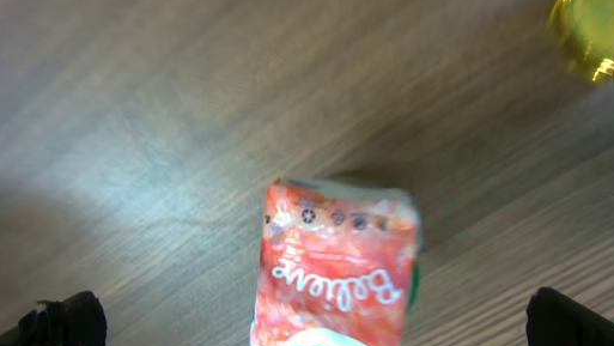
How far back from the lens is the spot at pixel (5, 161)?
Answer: 0.279 m
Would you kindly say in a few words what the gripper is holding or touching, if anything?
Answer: Nothing, it appears empty.
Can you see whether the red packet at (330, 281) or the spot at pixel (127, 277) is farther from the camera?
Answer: the spot at pixel (127, 277)
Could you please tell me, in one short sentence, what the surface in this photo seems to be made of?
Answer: The surface seems to be made of wood, or a material with a wood-grain look.
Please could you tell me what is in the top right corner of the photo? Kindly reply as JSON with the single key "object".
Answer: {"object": "shiny gold rounded object, partly out of view"}
